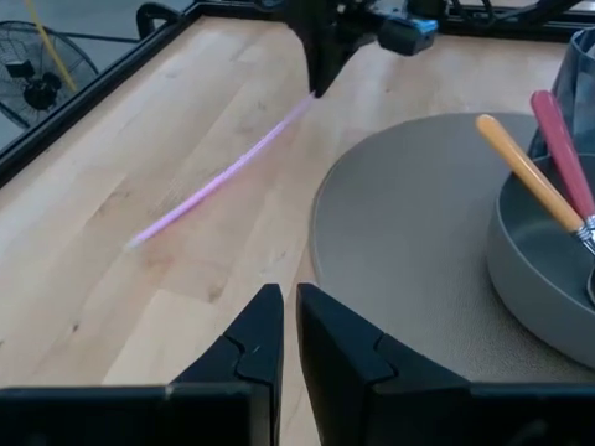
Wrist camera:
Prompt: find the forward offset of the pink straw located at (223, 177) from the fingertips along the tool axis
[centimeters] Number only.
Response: 28.4

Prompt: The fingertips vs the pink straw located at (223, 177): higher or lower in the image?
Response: Lower.

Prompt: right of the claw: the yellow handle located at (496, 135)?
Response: Yes.

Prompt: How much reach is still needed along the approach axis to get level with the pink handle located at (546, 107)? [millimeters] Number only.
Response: 200

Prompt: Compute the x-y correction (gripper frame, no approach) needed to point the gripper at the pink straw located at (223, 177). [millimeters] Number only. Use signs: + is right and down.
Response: (-34, 32)

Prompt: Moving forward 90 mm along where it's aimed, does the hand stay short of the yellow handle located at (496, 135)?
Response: Yes.

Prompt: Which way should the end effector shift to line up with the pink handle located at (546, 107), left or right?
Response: right

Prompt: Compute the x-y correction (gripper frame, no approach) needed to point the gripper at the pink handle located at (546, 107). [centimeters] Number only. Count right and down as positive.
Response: (20.2, -3.9)

